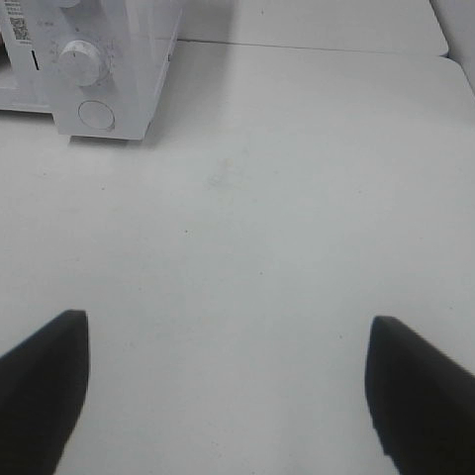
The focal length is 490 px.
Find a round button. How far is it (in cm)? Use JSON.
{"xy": [80, 61], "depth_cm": 43.6}
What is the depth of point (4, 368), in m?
0.09
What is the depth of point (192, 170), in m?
0.51
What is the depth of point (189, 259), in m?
0.43
